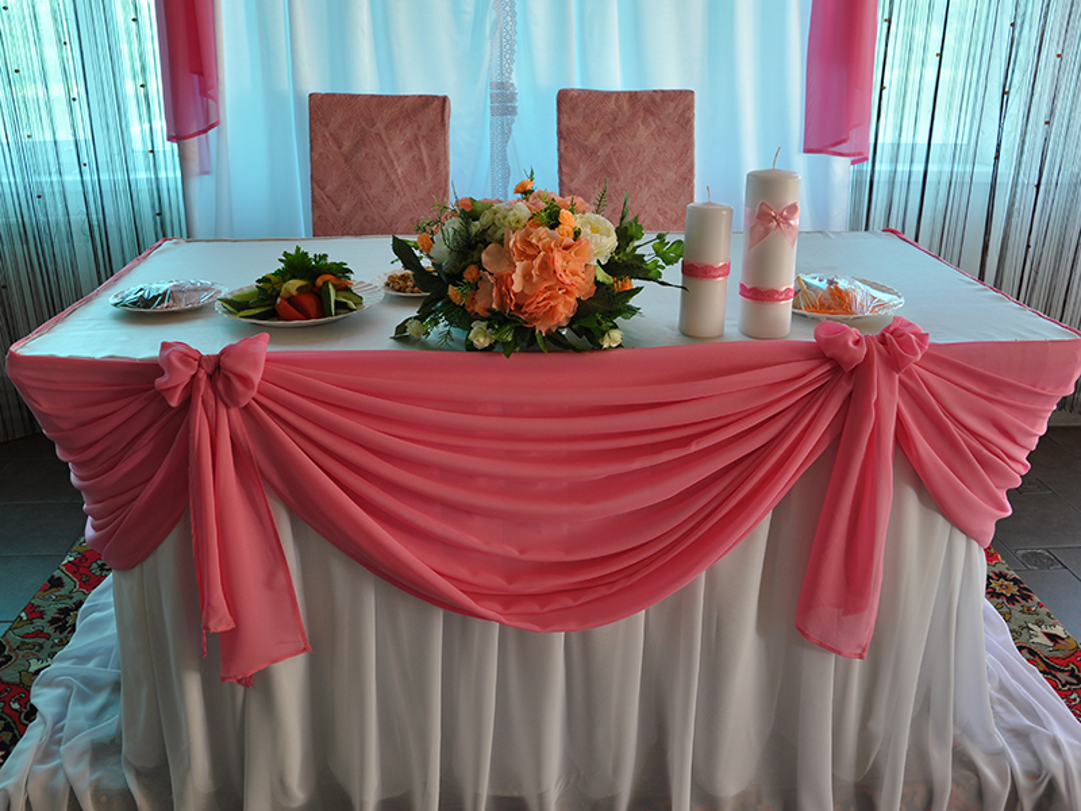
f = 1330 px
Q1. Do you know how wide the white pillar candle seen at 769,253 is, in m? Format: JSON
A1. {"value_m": 0.07}

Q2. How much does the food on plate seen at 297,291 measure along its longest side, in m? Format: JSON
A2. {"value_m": 0.20}

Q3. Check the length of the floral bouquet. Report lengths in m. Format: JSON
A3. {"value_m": 0.36}

